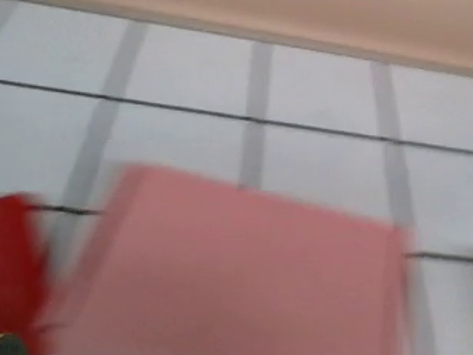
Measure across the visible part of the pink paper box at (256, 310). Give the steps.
Physical size ≈ 15.3 cm
Edges: (77, 265), (400, 346)
Size in the image = √((400 - 77)² + (346 - 265)²) = 333 px
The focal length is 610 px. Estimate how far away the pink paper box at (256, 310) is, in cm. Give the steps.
Distance = focal length · physical size / size in the image = 610 · 15.3 / 333 = 28.0 cm
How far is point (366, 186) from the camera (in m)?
0.404
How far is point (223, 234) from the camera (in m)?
0.298
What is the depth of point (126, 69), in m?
0.438
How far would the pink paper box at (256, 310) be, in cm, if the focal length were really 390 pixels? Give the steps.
Distance = focal length · physical size / size in the image = 390 · 15.3 / 333 = 17.9 cm
